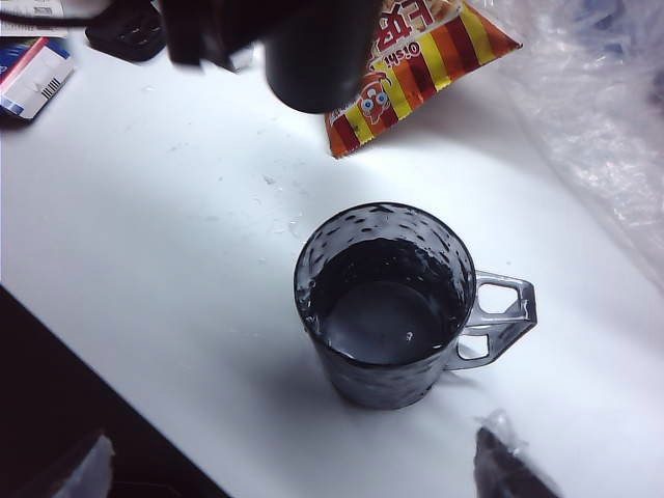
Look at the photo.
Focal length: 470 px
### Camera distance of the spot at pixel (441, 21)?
12.8 inches

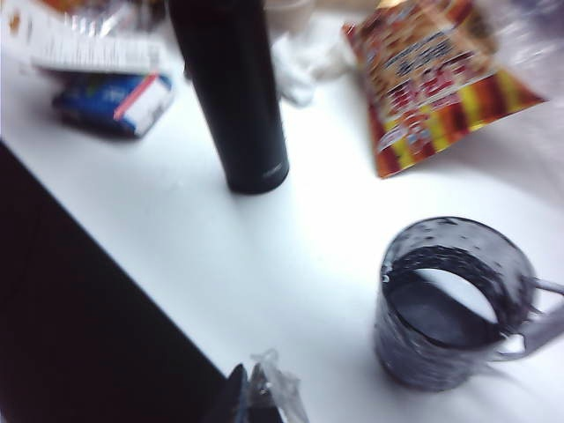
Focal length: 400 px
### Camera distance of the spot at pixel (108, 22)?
20.9 inches

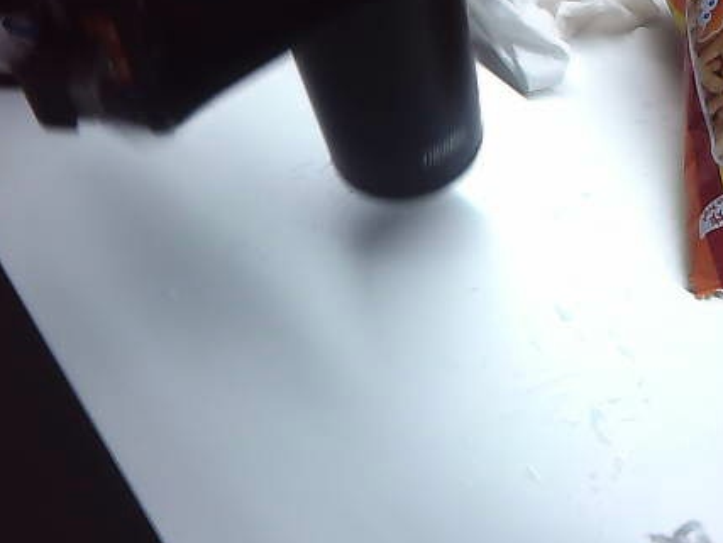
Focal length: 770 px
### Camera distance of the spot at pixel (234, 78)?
8.6 inches

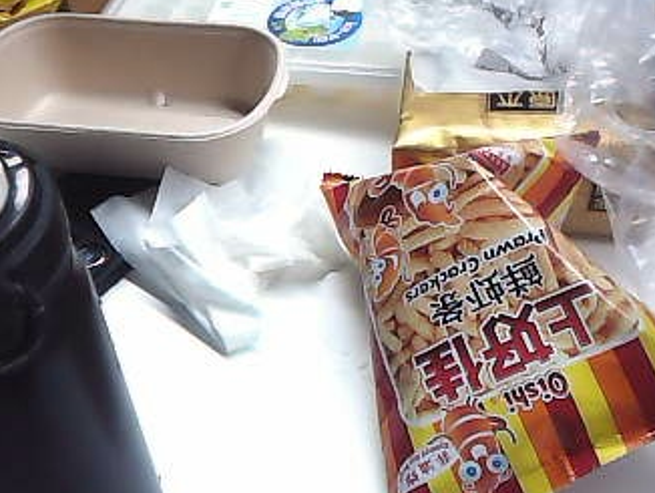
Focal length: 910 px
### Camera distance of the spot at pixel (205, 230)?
18.1 inches

